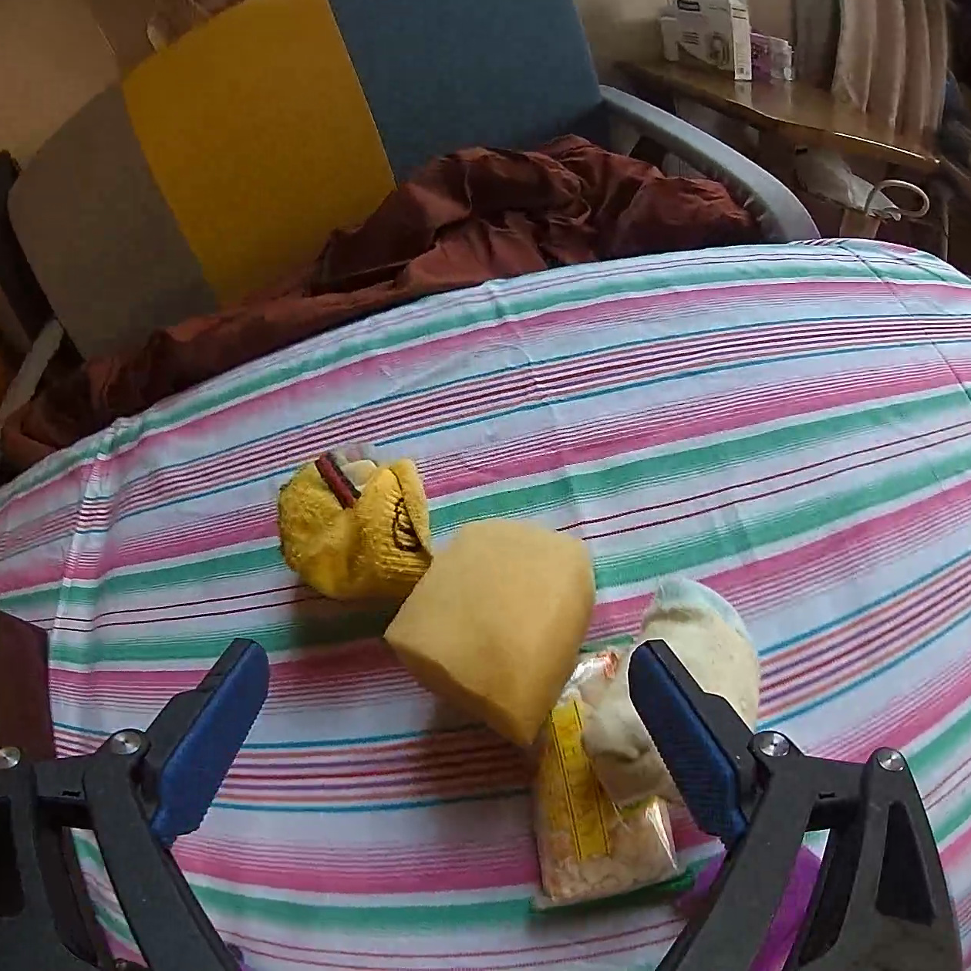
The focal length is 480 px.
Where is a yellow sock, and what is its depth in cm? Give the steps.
Position in the image: (358, 532)
Endpoints: (277, 519), (430, 533)
Apparent span = √((430 - 277)² + (533 - 519)²) = 154 px
Real span ≈ 6.3 cm
Depth = focal length · real span / apparent span = 480 · 6.3 / 154 = 19.6 cm
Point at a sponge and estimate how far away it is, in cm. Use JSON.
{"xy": [497, 625], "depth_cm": 14.3}
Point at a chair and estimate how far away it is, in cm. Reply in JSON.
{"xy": [373, 108], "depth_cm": 51.8}
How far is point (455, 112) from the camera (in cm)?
53.3
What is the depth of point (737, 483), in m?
0.193
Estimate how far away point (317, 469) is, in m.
0.189
